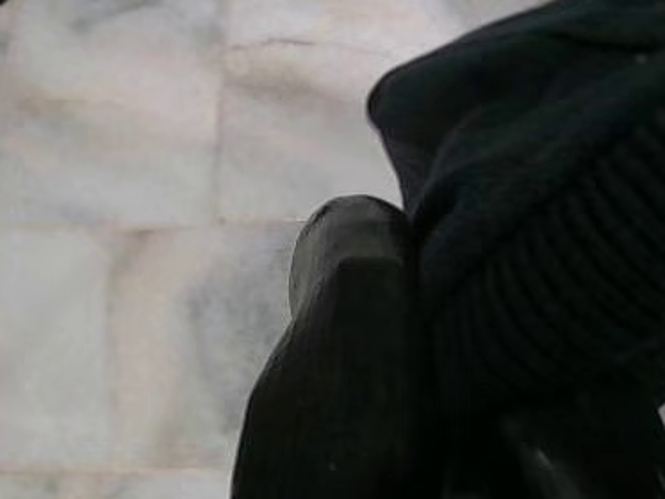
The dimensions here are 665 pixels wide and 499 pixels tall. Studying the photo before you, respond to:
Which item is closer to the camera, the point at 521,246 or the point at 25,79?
the point at 521,246

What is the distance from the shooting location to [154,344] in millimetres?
756

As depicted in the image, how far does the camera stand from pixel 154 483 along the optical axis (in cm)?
74.8

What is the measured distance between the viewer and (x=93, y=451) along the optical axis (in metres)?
0.762

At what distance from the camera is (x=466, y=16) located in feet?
2.362

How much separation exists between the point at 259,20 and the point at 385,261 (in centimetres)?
73.6

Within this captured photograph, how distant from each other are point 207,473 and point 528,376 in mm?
721

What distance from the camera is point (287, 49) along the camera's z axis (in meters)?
0.750

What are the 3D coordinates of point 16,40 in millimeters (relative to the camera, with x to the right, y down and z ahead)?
(-357, -238, 818)

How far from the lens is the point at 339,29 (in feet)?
2.433

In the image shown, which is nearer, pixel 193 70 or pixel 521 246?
pixel 521 246

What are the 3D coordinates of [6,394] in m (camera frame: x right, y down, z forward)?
(-0.339, 0.150, 0.787)

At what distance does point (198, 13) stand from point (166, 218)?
0.225m

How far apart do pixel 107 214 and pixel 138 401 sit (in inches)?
7.69

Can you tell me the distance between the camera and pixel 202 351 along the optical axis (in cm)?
74.5

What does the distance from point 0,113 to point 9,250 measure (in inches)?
6.12

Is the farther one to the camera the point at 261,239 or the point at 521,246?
the point at 261,239

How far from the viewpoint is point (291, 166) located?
74.0cm

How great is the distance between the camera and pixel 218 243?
749 mm

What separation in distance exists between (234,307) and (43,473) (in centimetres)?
26.0

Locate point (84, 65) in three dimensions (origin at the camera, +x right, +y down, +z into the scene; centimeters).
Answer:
(-27.3, -20.4, 79.7)
